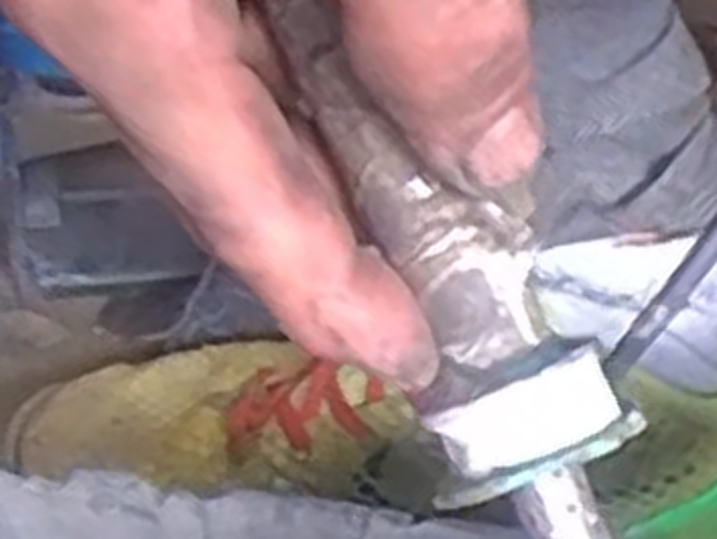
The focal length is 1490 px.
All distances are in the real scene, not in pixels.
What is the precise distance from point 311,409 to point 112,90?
0.260 metres

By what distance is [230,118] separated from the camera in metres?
0.211

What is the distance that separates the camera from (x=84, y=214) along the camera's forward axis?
58.8 cm

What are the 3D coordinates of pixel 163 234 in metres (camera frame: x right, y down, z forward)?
(-0.078, -0.014, 0.596)

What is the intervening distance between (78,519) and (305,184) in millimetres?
123

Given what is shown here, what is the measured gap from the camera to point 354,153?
236 mm

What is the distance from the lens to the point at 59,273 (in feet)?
1.888

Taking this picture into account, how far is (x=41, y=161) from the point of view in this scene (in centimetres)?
58.2

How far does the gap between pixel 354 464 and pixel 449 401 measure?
0.218 meters

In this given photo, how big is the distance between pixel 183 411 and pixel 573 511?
0.256 meters

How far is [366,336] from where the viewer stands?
0.226 meters

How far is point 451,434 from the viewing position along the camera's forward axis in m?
0.236

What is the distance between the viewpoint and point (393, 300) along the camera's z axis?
22.8 cm

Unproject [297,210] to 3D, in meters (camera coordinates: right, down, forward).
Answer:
(-0.009, -0.008, 0.216)

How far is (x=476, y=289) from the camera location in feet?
0.770

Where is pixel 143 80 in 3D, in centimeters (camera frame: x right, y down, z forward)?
(-3.0, -2.6, 20.5)
